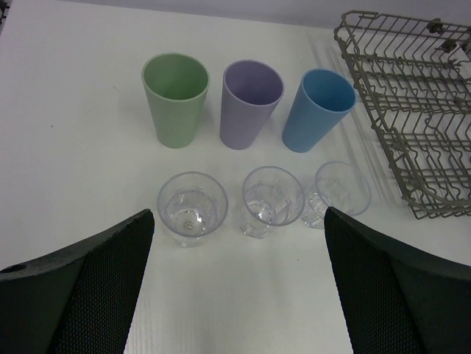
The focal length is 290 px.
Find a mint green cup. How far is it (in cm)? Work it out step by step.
Location: (175, 79)
Opposite edges: (169, 53), (191, 140)
Apparent size = sqrt((191 - 169)**2 + (140 - 53)**2) = 90 px
Real size ~ 13.0 cm
Distance from the camera = focal length * real size / apparent size = 290 * 13.0 / 90 = 41.9 cm
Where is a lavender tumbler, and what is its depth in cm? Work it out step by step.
Location: (252, 86)
Opposite edges: (249, 145), (254, 60)
Apparent size = sqrt((254 - 249)**2 + (145 - 60)**2) = 85 px
Real size ~ 13.4 cm
Distance from the camera = focal length * real size / apparent size = 290 * 13.4 / 85 = 45.7 cm
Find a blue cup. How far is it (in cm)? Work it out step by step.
Location: (326, 96)
Opposite edges: (282, 137), (342, 77)
Apparent size = sqrt((342 - 282)**2 + (137 - 77)**2) = 85 px
Real size ~ 13.4 cm
Distance from the camera = focal length * real size / apparent size = 290 * 13.4 / 85 = 45.7 cm
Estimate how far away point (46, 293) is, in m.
0.068
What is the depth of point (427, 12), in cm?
73.9
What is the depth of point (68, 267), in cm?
7.8
